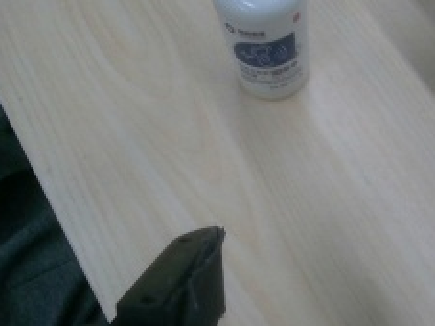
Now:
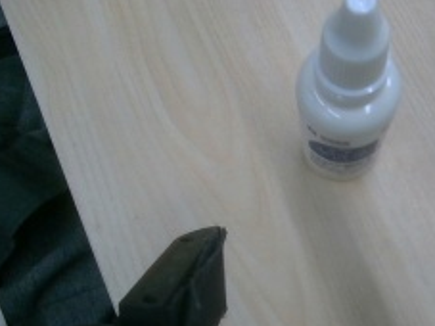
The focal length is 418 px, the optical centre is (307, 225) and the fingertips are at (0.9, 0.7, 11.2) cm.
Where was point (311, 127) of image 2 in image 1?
[228, 24]
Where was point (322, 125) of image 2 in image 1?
[238, 17]
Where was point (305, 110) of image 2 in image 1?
[222, 9]
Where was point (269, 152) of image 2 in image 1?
[207, 84]
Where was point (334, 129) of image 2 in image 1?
[248, 18]
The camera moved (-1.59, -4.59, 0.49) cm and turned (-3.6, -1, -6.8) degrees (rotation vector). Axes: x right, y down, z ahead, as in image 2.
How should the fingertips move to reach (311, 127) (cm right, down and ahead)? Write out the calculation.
Match in image 1: (228, 24)
Lens distortion: small
With the camera's turn undone = (228, 24) rotated by (3.6, 1, 6.8) degrees = (260, -17)
Shift in y = -17 - 127 = -144 px
Pixels from centre = -17 - 225 = -242 px
Depth = (focal length * move down - pixels from centre * move ahead) / shift = (418 * (-4.59) - (-242) * 0.49) / (-144) = (-1918.62 - (-118.58)) / (-144) = -1800.04 / (-144) = 12.5 cm
Right of the camera = (x - centre x) * depth / focal length = (311 - 307) * 12.5 / 418 = 0.1 cm
Down from the camera = (y - centre y) * depth / focal length = (127 - 225) * 12.5 / 418 = -2.9 cm
From the fingertips = (right, down, depth) - fingertips = (0.1, -2.9, 12.5) - (0.9, 0.7, 11.2) = (-0.8, -3.6, 1.3) cm
Between the fingers? no
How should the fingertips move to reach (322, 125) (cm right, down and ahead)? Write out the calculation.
Match in image 1: (238, 17)
Lens distortion: small
With the camera's turn undone = (238, 17) rotated by (3.6, 1, 6.8) degrees = (271, -23)
Shift in y = -23 - 125 = -148 px
Pixels from centre = -23 - 225 = -248 px
Depth = (focal length * move down - pixels from centre * move ahead) / shift = (418 * (-4.59) - (-248) * 0.49) / (-148) = (-1918.62 - (-121.52)) / (-148) = -1797.1 / (-148) = 12.1 cm
Right of the camera = (x - centre x) * depth / focal length = (322 - 307) * 12.1 / 418 = 0.4 cm
Down from the camera = (y - centre y) * depth / focal length = (125 - 225) * 12.1 / 418 = -2.9 cm
From the fingertips = (right, down, depth) - fingertips = (0.4, -2.9, 12.1) - (0.9, 0.7, 11.2) = (-0.5, -3.6, 0.9) cm
Between the fingers? no
